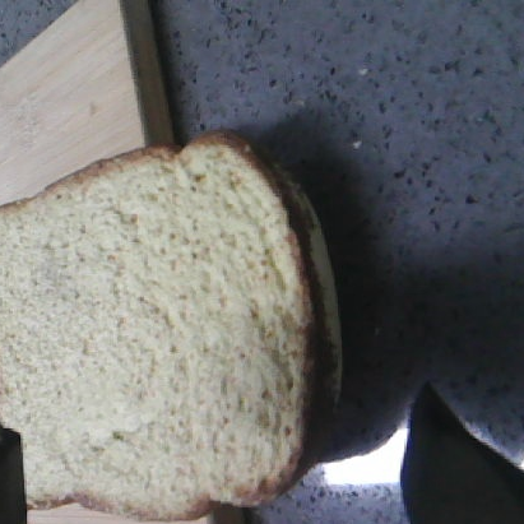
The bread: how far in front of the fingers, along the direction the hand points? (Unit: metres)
0.076
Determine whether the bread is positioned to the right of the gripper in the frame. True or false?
false
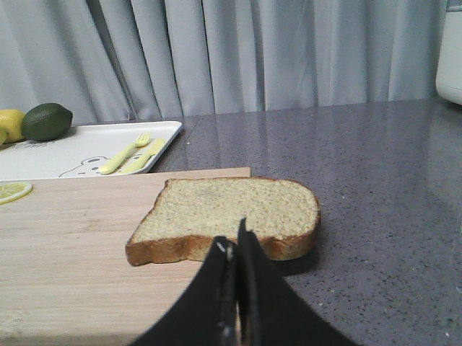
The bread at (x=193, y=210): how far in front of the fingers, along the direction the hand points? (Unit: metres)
0.161
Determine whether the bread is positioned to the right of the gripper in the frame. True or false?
false
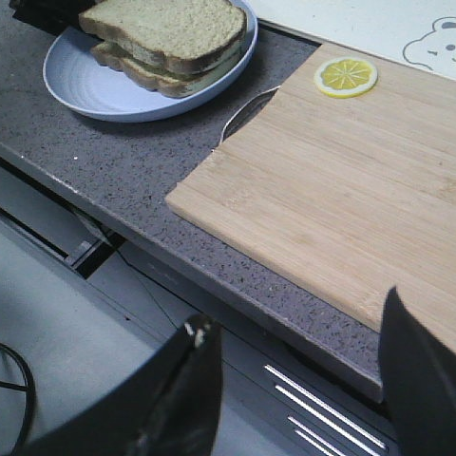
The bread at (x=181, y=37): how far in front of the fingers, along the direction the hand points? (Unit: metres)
0.381
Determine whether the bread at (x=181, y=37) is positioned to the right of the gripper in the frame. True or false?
false
